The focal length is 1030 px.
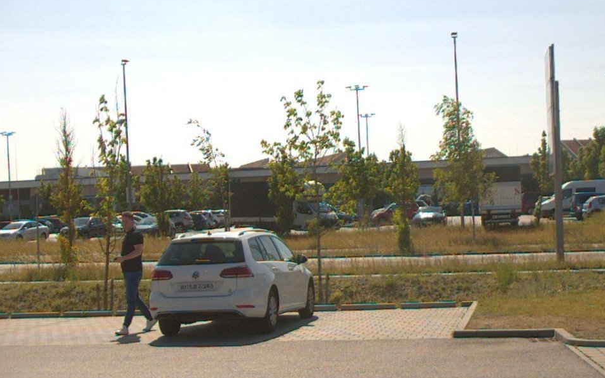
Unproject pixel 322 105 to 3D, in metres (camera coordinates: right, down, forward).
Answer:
(0.47, -1.81, 23.58)

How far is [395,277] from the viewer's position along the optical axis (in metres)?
26.7

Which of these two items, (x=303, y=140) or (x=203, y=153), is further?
(x=203, y=153)

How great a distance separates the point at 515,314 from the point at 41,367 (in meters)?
7.20

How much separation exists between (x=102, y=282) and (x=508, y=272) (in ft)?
36.5

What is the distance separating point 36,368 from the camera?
457 inches

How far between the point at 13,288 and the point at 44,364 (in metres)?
17.5

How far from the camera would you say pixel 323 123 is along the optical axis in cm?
2326

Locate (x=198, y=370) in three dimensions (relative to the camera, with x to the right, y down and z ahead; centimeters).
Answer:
(-110, 183, 1087)

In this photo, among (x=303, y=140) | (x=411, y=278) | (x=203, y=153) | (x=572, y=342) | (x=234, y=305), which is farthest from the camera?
(x=203, y=153)

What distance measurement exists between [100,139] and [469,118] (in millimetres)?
31027

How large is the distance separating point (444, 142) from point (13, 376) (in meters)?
42.4

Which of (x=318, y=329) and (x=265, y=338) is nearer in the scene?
(x=265, y=338)

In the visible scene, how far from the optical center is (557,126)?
30.5m

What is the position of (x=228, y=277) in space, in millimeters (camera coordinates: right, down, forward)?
(-1037, 1175, 14316)

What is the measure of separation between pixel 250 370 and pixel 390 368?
1478mm

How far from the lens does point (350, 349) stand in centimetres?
1241

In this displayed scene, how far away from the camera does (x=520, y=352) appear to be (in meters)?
11.4

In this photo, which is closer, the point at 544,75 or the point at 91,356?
the point at 91,356

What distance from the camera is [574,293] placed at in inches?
746

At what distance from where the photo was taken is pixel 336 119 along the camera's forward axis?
23.0 meters

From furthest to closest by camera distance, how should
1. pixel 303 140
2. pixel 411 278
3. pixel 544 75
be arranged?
pixel 544 75, pixel 411 278, pixel 303 140

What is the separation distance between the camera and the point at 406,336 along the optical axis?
1350cm
